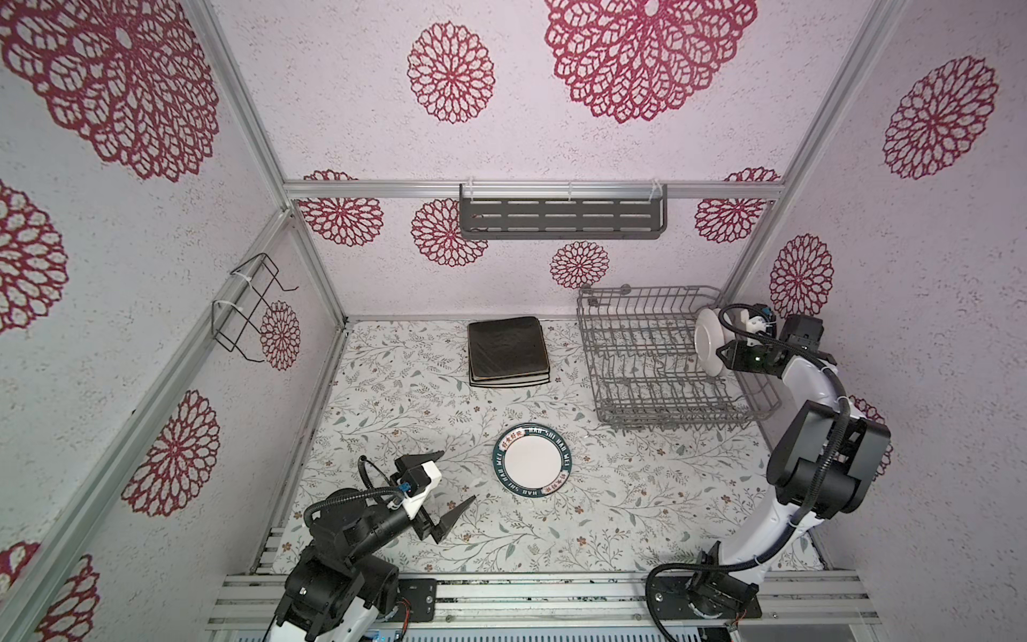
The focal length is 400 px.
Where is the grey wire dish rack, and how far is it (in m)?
(640, 343), 1.180 m
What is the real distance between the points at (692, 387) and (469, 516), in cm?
66.6
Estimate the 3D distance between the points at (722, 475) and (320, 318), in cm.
115.5
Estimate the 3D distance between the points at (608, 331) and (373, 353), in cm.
69.9
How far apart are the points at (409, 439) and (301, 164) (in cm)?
68.5
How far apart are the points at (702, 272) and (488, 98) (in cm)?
75.3
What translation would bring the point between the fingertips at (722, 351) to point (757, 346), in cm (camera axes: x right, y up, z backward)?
1.1, 0.9, 11.7
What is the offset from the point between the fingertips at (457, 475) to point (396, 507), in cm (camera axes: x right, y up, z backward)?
-7.3, -1.4, 10.9
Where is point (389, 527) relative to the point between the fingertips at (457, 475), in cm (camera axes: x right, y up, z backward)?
-8.7, -4.8, 9.4
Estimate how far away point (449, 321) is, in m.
1.238
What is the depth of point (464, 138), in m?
0.875
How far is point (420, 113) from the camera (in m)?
0.834
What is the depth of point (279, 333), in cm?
97.0
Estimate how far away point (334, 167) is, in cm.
92.0
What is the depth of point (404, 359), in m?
1.138
